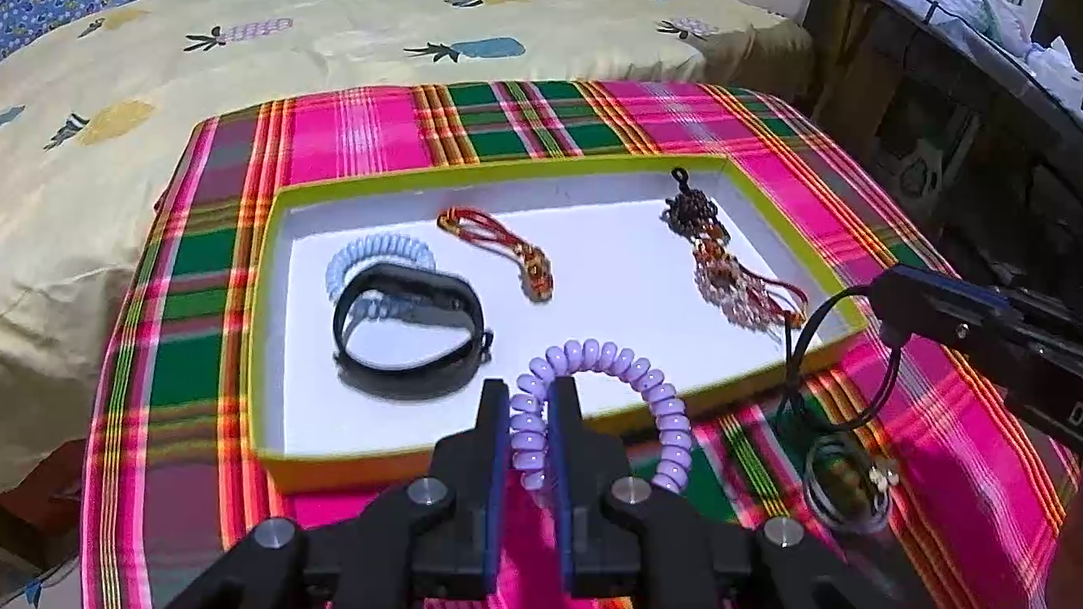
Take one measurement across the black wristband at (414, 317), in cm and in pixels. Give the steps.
Physical size ≈ 5.5 cm
Edges: (400, 399), (422, 271)
Apparent size = √((422 - 400)² + (399 - 271)²) = 130 px
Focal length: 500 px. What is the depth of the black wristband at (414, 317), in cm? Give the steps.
Distance = focal length · physical size / apparent size = 500 · 5.5 / 130 = 21.2 cm
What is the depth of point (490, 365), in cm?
21.1
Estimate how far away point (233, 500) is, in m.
0.150
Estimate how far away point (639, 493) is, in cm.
7.6
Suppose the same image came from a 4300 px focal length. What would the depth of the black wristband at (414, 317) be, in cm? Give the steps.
Distance = focal length · physical size / apparent size = 4300 · 5.5 / 130 = 181.9 cm
